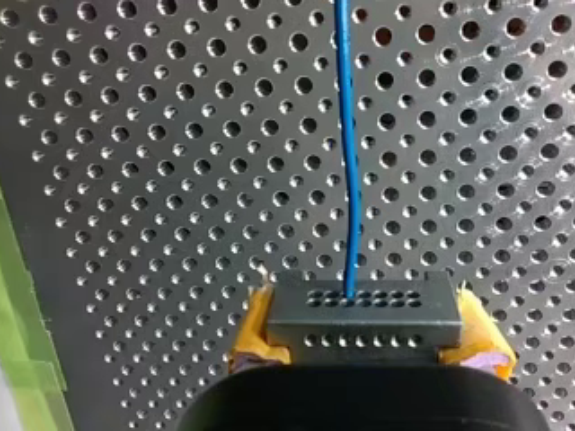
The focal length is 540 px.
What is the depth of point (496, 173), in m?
0.280
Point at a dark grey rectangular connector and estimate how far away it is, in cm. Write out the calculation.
Pixel: (389, 325)
Edge pixels: (268, 316), (459, 316)
Size in the image = 459 - 268 = 191 px
Actual size ≈ 4.1 cm
Distance from the camera = focal length × actual size / size in the image = 540 × 4.1 / 191 = 11.6 cm
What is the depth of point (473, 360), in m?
0.114
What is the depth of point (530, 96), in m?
0.263
